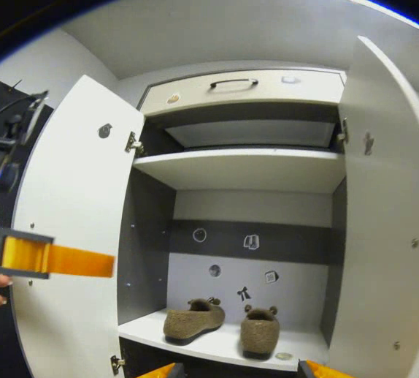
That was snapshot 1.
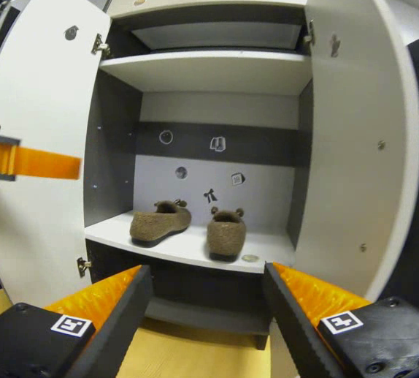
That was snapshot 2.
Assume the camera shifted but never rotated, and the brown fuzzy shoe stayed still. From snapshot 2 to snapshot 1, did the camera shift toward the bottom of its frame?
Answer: no
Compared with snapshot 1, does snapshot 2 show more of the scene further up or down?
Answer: down
